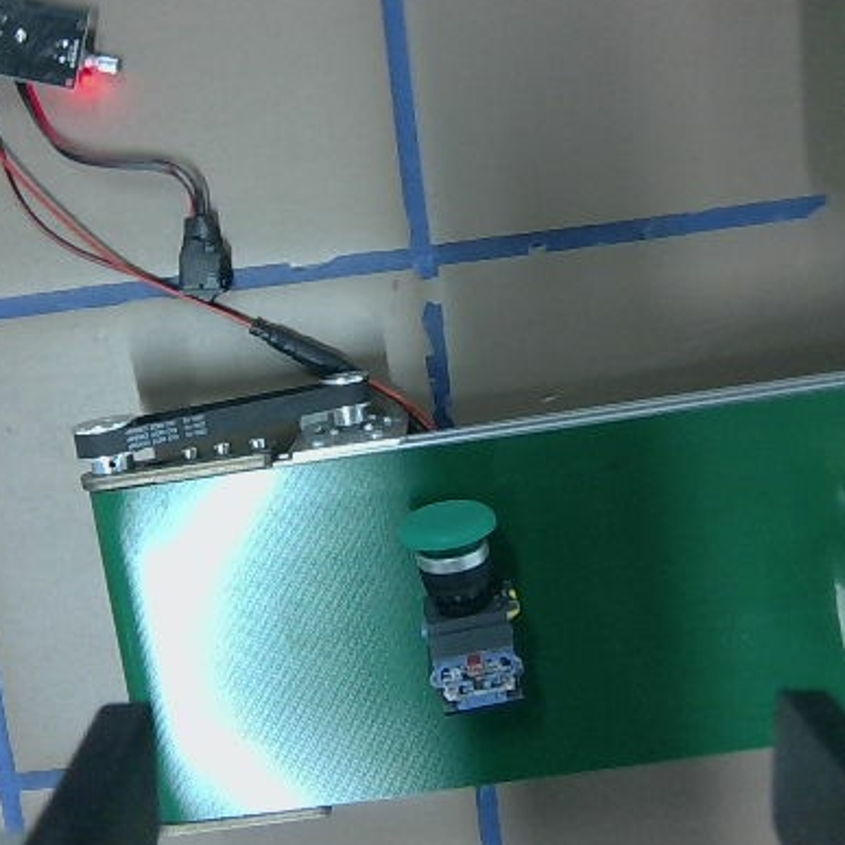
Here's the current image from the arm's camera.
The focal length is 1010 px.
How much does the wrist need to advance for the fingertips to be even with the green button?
23.6 cm

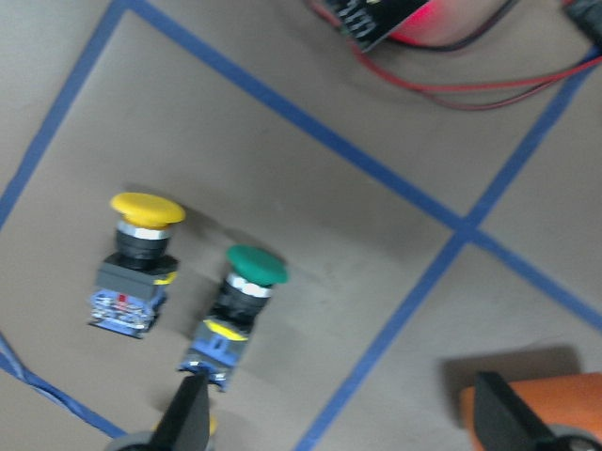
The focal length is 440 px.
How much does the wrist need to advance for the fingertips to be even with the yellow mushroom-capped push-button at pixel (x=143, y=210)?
8.2 cm

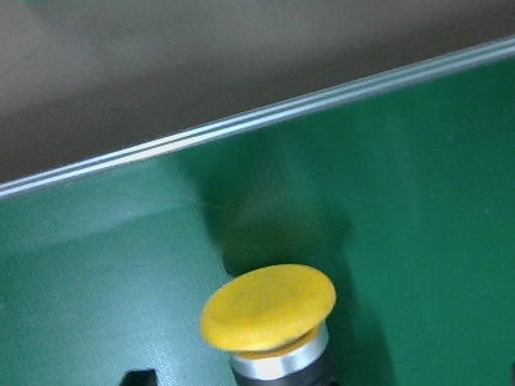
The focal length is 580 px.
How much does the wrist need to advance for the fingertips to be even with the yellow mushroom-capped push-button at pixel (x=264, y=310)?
0.7 cm

